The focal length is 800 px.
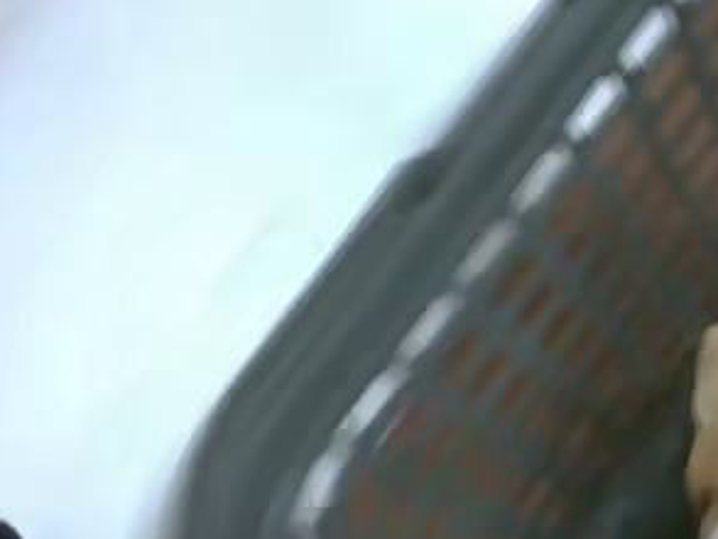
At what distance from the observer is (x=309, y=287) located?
0.280 meters

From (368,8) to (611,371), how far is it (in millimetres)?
231

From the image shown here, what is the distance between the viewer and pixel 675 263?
1.250 feet

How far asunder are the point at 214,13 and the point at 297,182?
0.100m

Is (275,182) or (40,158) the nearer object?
(40,158)

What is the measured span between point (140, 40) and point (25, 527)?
9.97 inches

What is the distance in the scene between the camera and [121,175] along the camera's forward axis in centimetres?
39.1

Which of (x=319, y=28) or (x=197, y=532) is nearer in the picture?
(x=197, y=532)

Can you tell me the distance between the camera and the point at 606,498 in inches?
16.72

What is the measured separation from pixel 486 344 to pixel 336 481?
0.267 feet

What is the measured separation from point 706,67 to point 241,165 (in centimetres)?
23.3

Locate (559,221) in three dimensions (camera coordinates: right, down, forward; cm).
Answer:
(8.2, -2.0, 31.9)

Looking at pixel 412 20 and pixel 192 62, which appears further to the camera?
pixel 412 20

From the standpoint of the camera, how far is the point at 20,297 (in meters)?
0.387

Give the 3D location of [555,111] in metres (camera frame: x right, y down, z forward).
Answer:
(0.073, -0.059, 0.291)

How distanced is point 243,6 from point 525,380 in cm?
22.3

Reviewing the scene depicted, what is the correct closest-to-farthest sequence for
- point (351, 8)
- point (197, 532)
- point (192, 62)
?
point (197, 532) → point (192, 62) → point (351, 8)

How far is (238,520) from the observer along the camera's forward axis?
0.268 metres

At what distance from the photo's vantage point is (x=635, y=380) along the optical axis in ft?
1.318

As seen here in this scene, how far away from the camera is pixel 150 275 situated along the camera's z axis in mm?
419

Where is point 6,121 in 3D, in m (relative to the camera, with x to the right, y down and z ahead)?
(-0.147, -0.062, 0.358)

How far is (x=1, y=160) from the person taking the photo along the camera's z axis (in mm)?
362

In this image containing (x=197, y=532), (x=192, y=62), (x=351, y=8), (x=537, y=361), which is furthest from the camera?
(x=351, y=8)
